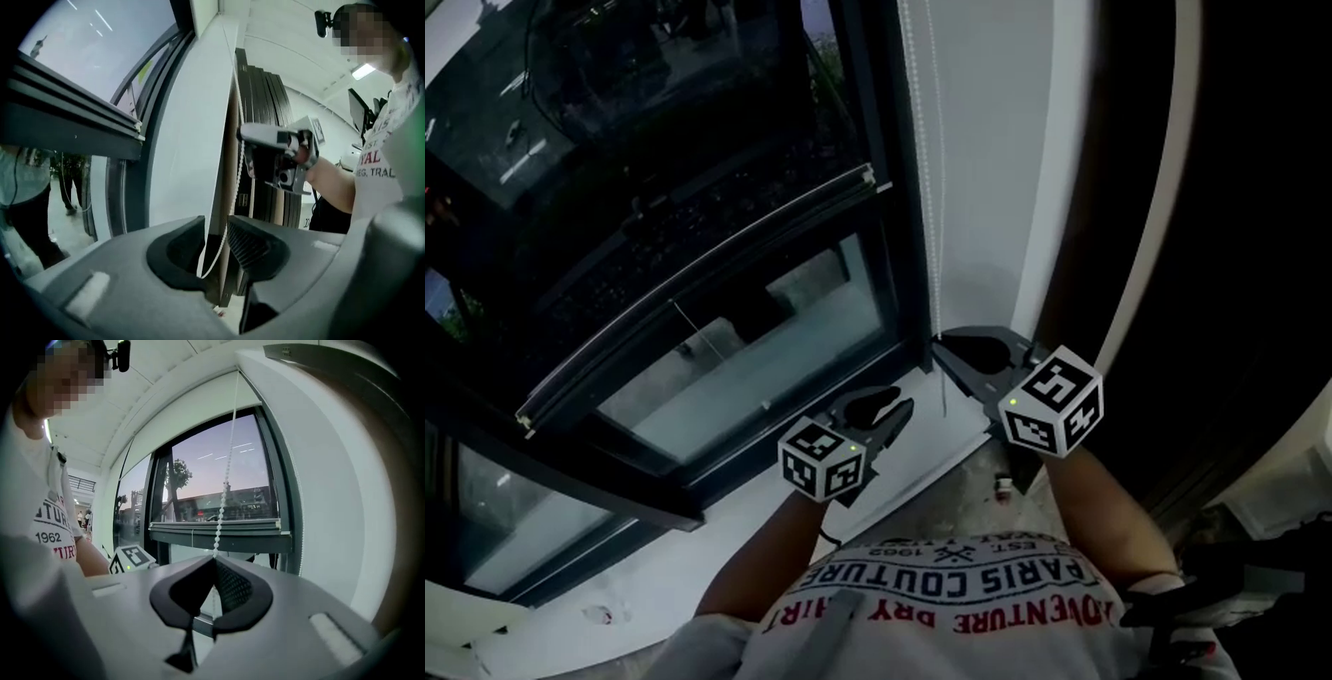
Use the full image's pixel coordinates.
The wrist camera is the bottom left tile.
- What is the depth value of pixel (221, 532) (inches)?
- 16.7 inches
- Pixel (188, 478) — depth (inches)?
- 24.0 inches
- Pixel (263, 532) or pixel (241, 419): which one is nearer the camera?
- pixel (263, 532)
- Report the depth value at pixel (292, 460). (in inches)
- 11.9 inches
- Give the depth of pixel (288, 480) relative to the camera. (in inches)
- 12.0 inches
